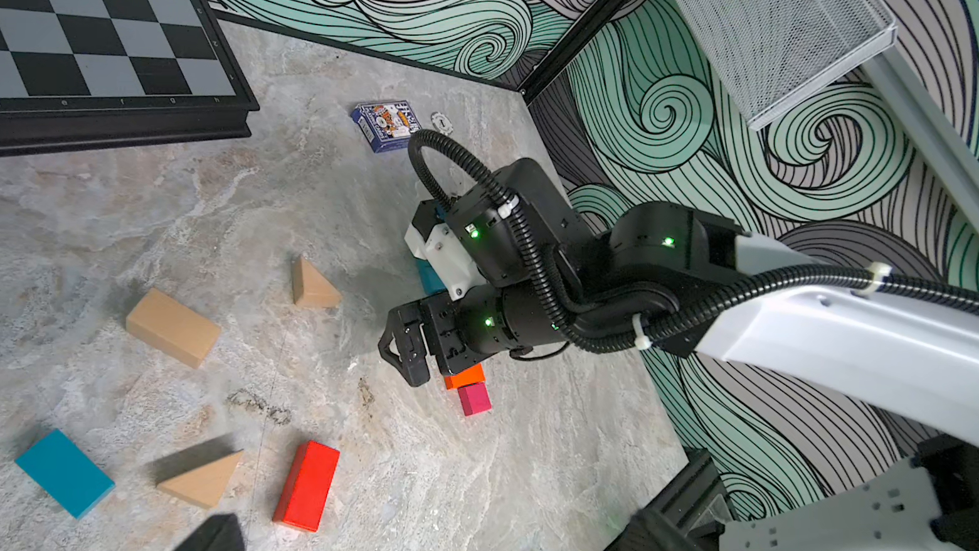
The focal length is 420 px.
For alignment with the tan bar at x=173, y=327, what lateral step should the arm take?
0.196 m left or so.
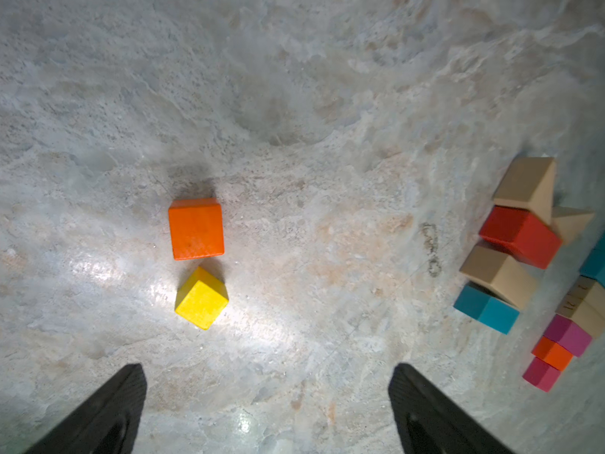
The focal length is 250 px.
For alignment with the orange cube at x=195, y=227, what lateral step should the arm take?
0.039 m left or so.
